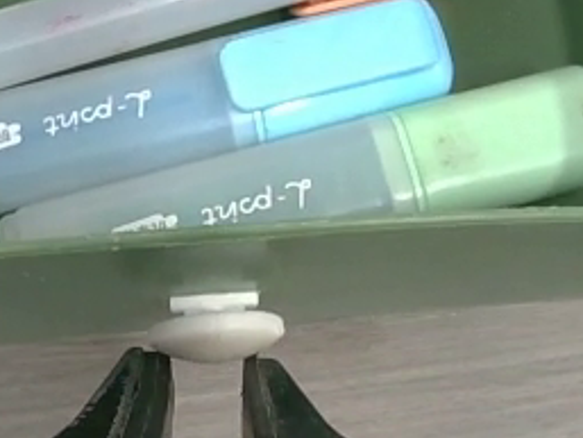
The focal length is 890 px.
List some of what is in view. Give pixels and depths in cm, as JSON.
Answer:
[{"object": "white knob", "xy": [221, 325], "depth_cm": 13.3}]

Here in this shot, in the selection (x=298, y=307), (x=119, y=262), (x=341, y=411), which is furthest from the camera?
(x=341, y=411)

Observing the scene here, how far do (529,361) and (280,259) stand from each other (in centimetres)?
22.9

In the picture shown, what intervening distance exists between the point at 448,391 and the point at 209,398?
8.6cm

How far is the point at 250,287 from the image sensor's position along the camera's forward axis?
0.137 meters

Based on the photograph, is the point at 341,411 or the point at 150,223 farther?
the point at 341,411

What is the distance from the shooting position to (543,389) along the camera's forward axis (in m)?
0.328

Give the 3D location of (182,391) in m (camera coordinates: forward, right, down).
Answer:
(0.318, -0.040, 0.062)

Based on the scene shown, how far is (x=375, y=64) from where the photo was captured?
17.0 cm

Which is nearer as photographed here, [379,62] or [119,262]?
[119,262]

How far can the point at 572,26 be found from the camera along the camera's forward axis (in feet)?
0.607

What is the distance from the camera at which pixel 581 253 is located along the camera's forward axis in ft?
0.456

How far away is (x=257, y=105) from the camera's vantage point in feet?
0.546

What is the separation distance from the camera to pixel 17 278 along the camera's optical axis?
0.392 feet

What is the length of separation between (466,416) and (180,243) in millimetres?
235

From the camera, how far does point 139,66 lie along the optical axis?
0.551 ft

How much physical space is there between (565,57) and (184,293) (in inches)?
3.81

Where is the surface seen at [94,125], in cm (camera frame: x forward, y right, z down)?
(16.3, -3.7, -1.7)
